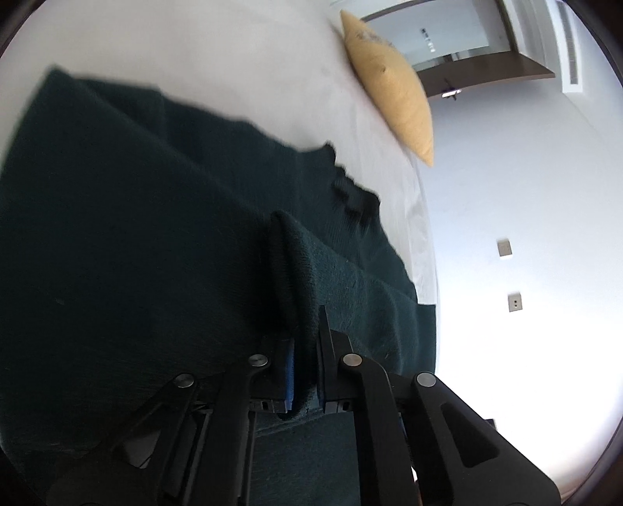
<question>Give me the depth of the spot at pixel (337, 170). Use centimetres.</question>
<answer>21.2</answer>
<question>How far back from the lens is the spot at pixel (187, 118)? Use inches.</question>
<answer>4.2</answer>
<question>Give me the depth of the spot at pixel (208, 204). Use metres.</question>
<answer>0.109</answer>
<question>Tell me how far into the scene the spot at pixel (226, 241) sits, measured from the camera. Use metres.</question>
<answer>0.115</answer>
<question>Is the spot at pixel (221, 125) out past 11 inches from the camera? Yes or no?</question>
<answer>No</answer>
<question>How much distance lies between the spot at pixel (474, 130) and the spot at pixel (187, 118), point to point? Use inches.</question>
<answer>91.8</answer>
